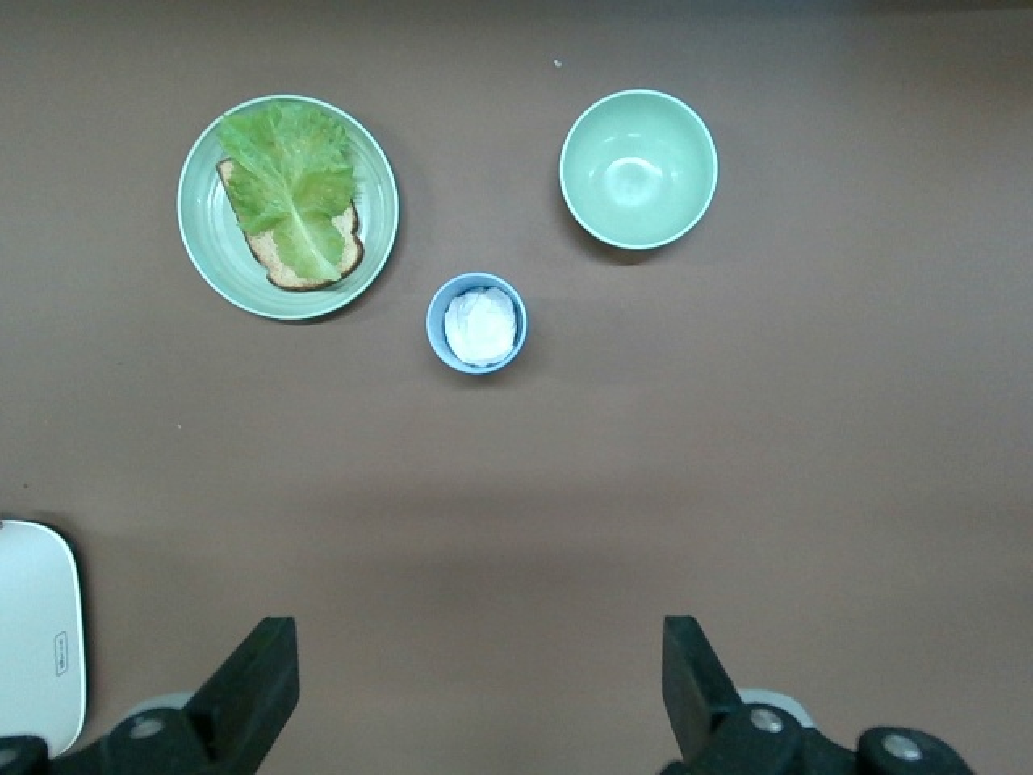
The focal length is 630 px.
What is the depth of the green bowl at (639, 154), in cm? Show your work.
Actual size: about 13.3 cm
Edge pixels: (582, 225), (695, 112)
Apparent size = sqrt((695 - 582)^2 + (225 - 112)^2) = 160 px
Depth = focal length * actual size / apparent size = 630 * 13.3 / 160 = 52.4 cm
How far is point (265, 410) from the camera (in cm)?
59.7
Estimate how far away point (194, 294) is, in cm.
58.9
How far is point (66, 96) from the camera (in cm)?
57.5
